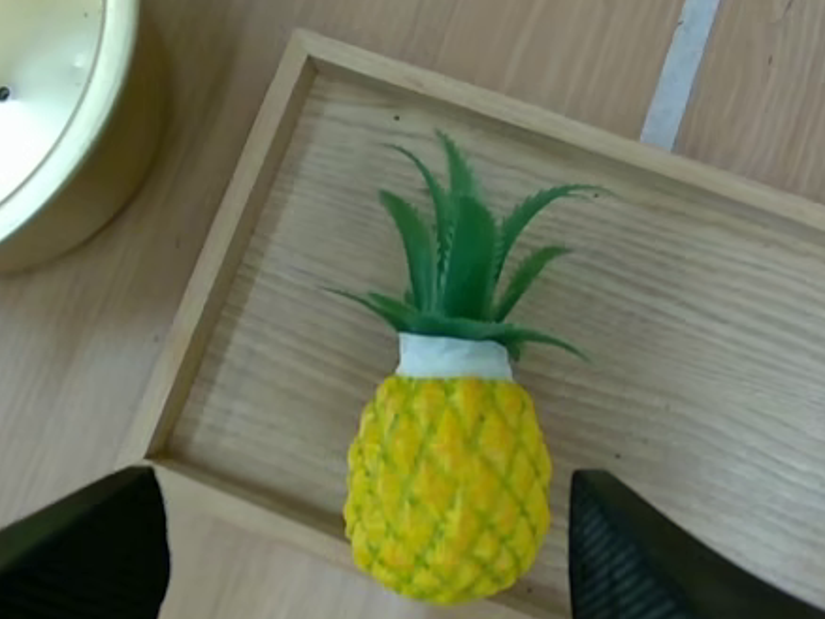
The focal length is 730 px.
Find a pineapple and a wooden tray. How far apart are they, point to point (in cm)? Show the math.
Pineapple: at (447, 510), depth: about 18.4 cm
Wooden tray: at (810, 379), depth: about 24.0 cm
Gap in the image plane: about 12.3 cm
Depth gap = 24.0 - 18.4 = 5.6 cm
Total distance = sqrt(gap in the image plane^2 + depth gap^2) = sqrt(12.3^2 + 5.6^2) = 13.5 cm
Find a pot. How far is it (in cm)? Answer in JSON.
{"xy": [2, 76], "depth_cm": 27.5}
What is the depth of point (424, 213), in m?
0.254
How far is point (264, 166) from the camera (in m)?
0.247
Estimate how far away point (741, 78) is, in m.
0.263
